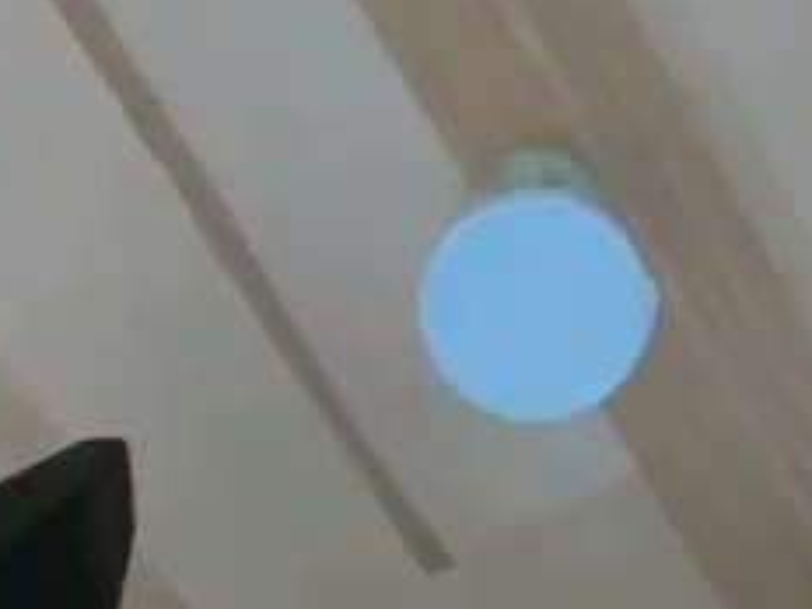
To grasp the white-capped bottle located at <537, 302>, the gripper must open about 27 millimeters.
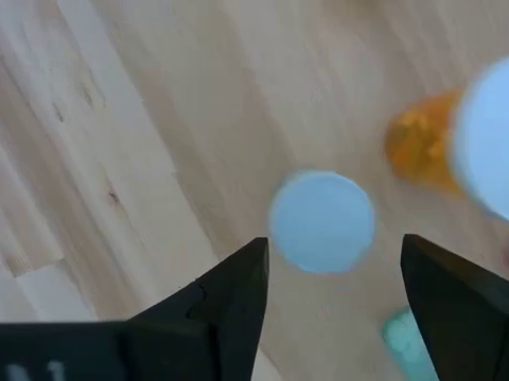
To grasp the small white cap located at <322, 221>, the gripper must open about 26 millimeters.
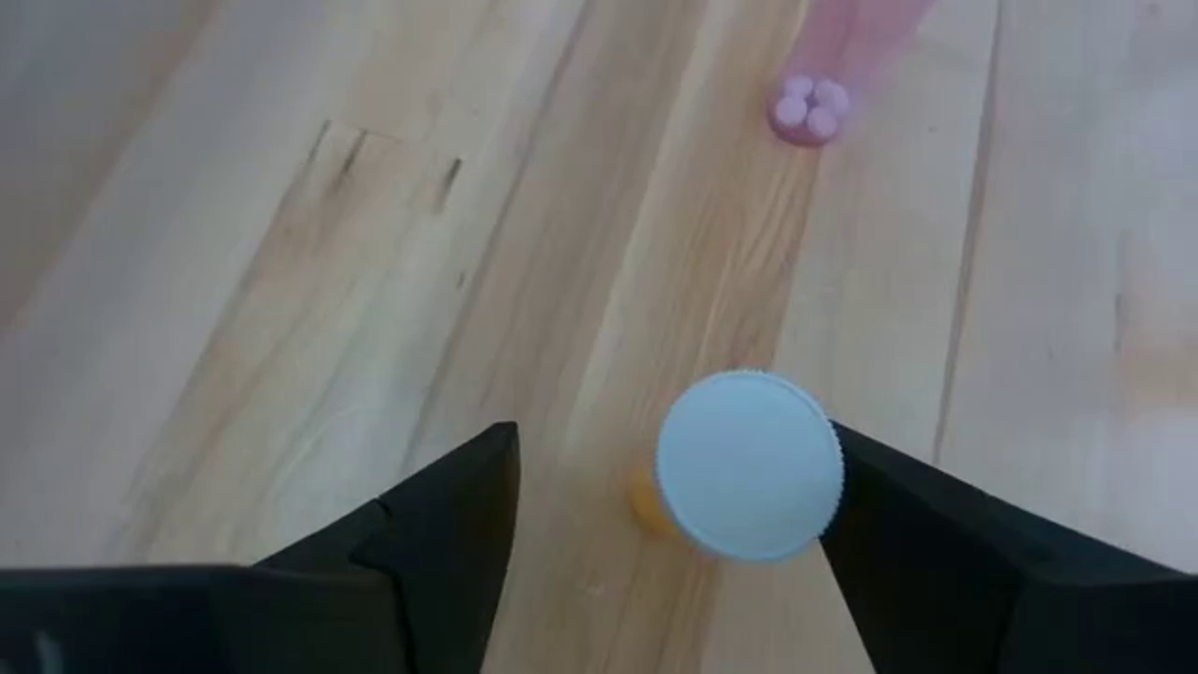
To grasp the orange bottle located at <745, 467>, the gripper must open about 26 millimeters.
